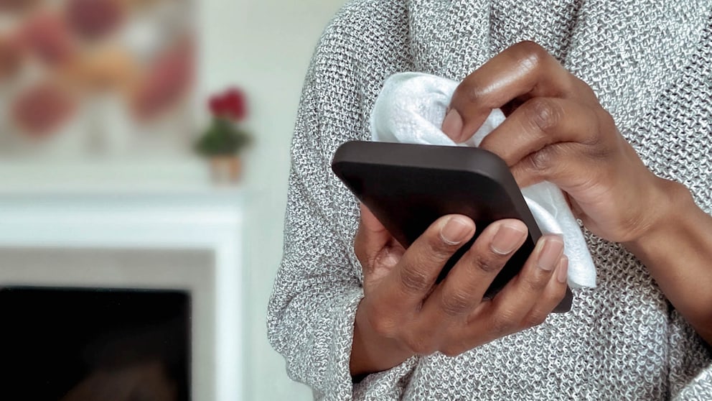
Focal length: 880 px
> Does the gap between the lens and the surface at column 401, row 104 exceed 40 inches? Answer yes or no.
no
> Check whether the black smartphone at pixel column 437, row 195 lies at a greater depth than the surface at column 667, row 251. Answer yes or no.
no
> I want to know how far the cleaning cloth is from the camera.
In camera coordinates, the cleaning cloth has a depth of 17.4 inches.
